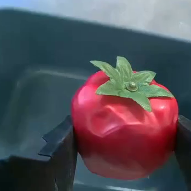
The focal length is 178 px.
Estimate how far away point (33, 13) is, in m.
0.14
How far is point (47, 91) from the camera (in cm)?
19.3
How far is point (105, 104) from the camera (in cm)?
8.5
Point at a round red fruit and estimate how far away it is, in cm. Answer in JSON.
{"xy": [123, 128], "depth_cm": 8.0}
